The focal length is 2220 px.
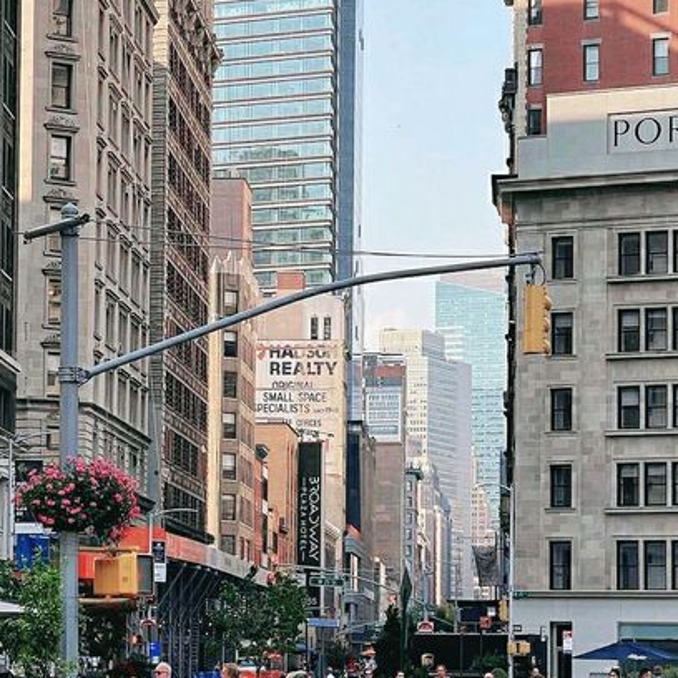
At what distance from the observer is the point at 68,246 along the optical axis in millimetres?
26507

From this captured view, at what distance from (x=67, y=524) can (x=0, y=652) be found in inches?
131

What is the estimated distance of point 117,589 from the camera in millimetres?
24980

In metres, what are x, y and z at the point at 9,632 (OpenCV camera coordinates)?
(-3.84, 3.41, 25.80)

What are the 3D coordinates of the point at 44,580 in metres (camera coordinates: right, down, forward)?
(-3.39, 2.78, 25.53)

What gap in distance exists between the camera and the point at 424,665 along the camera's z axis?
67961 mm

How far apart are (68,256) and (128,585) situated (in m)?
4.23

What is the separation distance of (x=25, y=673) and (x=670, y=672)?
43.6m

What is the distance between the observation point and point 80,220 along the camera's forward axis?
2603 cm

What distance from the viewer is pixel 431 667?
71.3m

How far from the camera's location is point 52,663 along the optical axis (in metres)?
25.6

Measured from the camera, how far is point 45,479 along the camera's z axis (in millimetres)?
25585

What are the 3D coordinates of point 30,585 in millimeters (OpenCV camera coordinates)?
(-3545, 2838, 25509)

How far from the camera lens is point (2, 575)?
4163 cm

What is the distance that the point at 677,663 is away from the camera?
2915 inches
